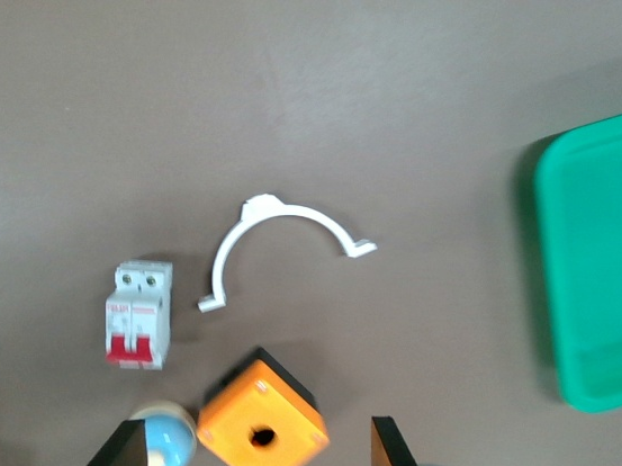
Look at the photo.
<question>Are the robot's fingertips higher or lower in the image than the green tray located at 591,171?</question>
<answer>Lower.</answer>
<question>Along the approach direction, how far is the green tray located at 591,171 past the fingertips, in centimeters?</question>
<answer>~22.4 cm.</answer>
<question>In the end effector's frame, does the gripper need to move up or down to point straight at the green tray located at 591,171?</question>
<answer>Up.</answer>
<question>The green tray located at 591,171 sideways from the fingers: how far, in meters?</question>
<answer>Right: 0.277 m.</answer>
